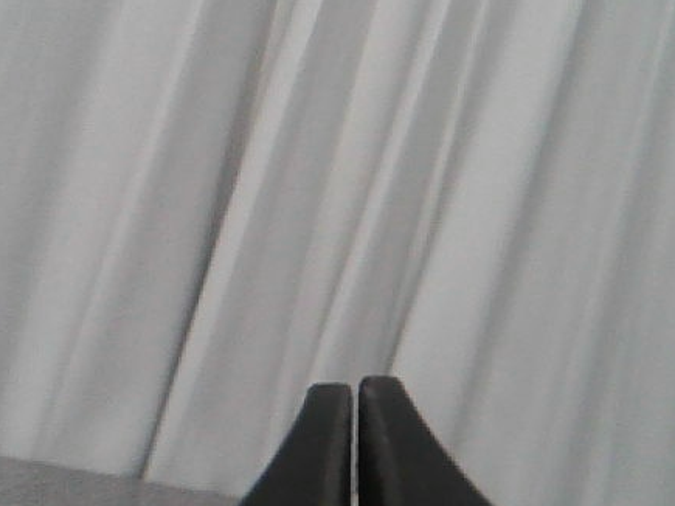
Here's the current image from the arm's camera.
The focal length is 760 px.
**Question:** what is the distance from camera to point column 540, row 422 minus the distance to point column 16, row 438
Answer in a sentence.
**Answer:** With point column 16, row 438 set to zero depth, point column 540, row 422 sits at 0.166 m.

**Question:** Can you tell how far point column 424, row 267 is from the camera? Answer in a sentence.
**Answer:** The distance from the camera to point column 424, row 267 is 0.864 m.

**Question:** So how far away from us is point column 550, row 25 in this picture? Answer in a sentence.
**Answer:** Point column 550, row 25 lies at roughly 0.856 m from the camera.

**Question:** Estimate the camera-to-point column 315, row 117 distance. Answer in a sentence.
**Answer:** Point column 315, row 117 lies at roughly 0.819 m from the camera.

